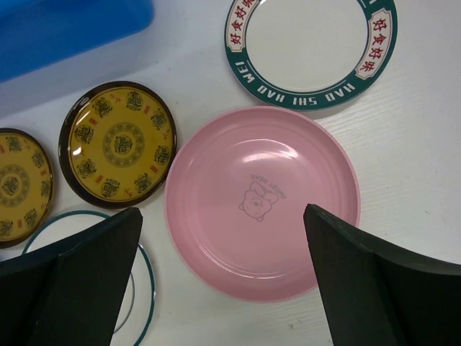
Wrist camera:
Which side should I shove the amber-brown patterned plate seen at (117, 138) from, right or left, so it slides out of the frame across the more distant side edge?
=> left
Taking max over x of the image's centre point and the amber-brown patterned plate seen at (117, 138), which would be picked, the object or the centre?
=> the centre
